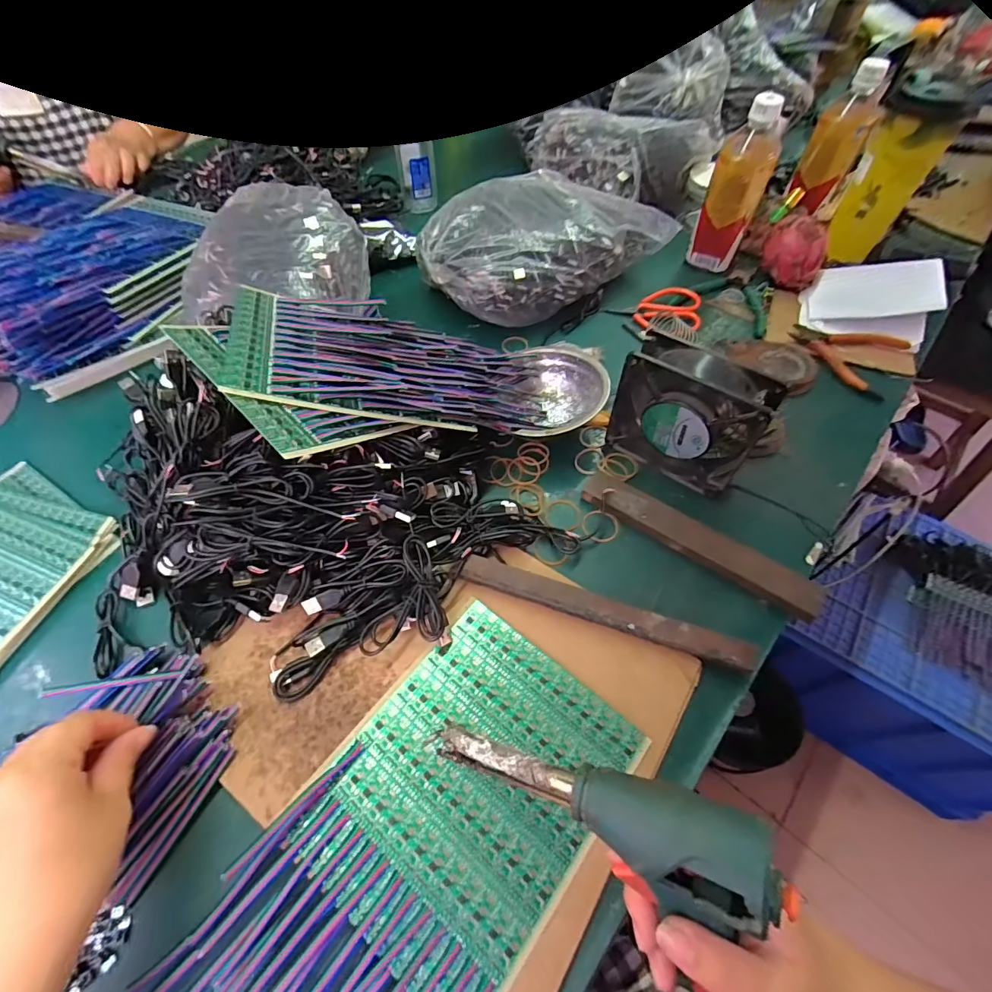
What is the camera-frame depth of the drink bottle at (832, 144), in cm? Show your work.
Opposite edges: (880, 57), (803, 209)
True span across the line of sight ~ 22.2 cm
Span in the image = sqrt((880 - 803)**2 + (209 - 57)**2) = 170 px
Focal length ~ 460 px
Depth = focal length * true span / span in the image = 460 * 22.2 / 170 = 60.1 cm
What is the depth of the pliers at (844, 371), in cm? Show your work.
Opposite edges: (792, 334), (908, 348)
True span across the line of sight ~ 13.2 cm
Span in the image = sqrt((908 - 792)**2 + (348 - 334)**2) = 117 px
Depth = focal length * true span / span in the image = 460 * 13.2 / 117 = 51.9 cm
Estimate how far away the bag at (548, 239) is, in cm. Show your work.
Opposite edges: (416, 254), (680, 227)
True span across the line of sight ~ 34.1 cm
Span in the image = sqrt((680 - 416)**2 + (254 - 227)**2) = 265 px
Depth = focal length * true span / span in the image = 460 * 34.1 / 265 = 59.2 cm
